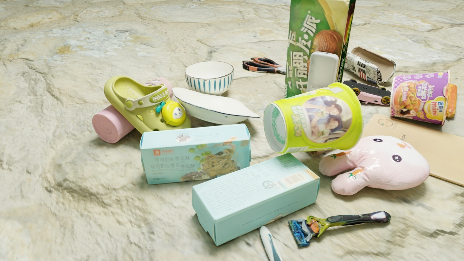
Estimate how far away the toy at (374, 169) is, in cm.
53.3
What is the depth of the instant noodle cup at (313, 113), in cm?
52.3
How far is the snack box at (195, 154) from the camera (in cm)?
54.9
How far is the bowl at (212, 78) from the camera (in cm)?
79.8
